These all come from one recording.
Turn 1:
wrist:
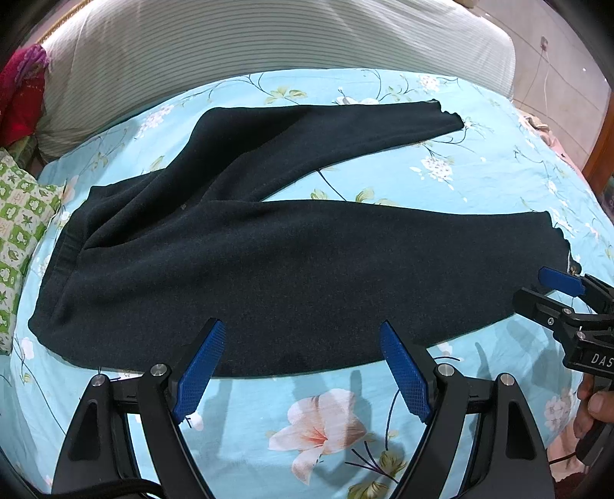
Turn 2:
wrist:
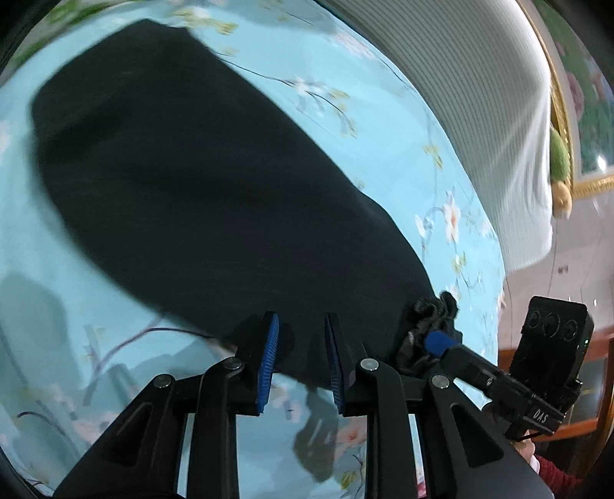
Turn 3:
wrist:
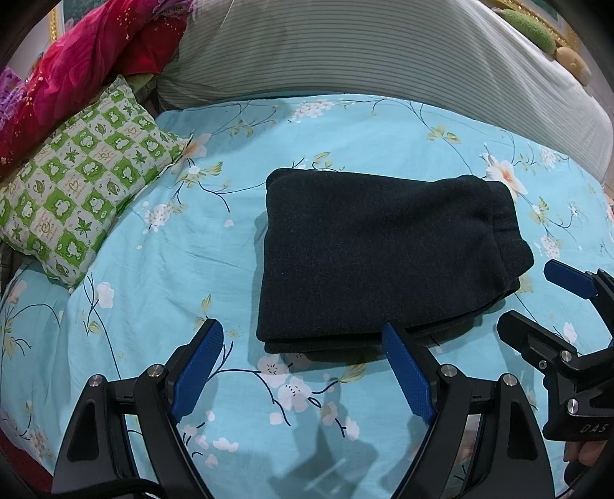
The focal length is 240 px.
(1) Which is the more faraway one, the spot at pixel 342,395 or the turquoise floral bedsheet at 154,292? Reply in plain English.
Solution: The turquoise floral bedsheet at 154,292 is the farther one.
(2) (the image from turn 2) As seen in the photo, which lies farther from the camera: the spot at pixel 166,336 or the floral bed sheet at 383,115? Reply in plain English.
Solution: The farther one is the floral bed sheet at 383,115.
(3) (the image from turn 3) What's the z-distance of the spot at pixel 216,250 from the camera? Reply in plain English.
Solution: Approximately 24.3 centimetres.
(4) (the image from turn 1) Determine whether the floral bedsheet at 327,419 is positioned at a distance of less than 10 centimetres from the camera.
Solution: no
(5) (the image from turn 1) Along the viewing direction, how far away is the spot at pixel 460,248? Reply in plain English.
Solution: 19.4 centimetres from the camera.
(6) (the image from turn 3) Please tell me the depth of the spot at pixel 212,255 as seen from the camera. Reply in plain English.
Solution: Approximately 24.0 centimetres.
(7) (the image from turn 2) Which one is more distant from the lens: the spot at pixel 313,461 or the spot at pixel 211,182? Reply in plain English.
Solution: The spot at pixel 313,461 lies farther out.
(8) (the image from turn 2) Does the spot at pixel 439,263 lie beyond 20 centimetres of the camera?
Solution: yes
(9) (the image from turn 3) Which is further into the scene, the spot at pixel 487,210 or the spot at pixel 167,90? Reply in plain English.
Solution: The spot at pixel 167,90, by depth.
